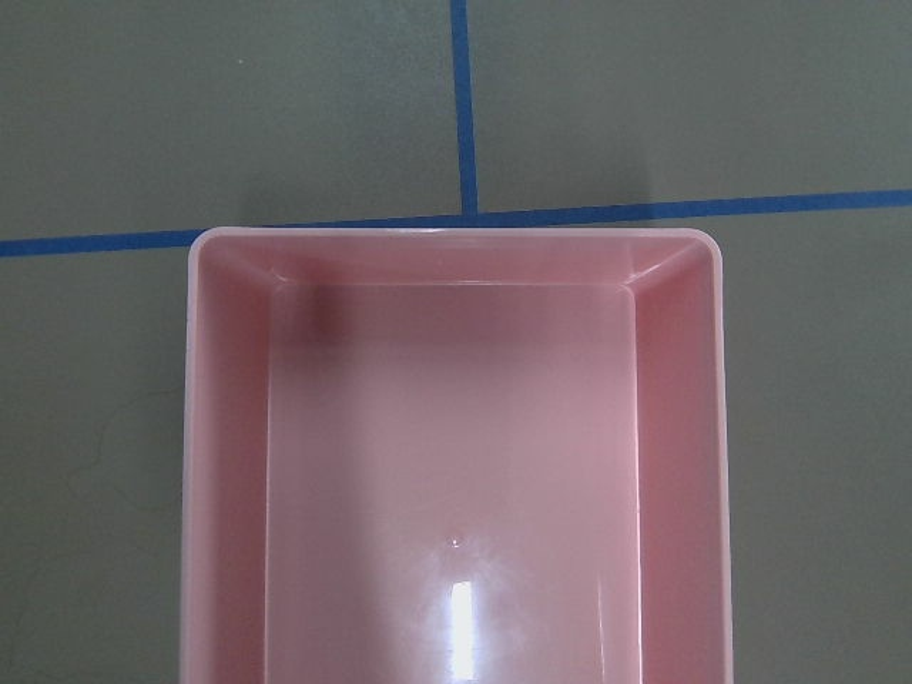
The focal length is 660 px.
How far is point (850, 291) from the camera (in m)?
0.412
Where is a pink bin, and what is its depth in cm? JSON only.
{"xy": [458, 431], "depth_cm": 39.8}
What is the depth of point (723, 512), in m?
0.300
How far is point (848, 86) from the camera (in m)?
0.420
